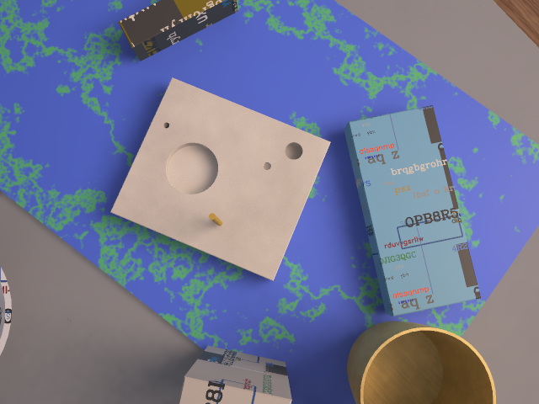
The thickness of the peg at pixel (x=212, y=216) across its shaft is 0.4 centimetres.
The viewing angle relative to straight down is 7 deg.
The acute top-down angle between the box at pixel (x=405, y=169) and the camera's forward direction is 12 deg.
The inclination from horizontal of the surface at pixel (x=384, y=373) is 0 deg.
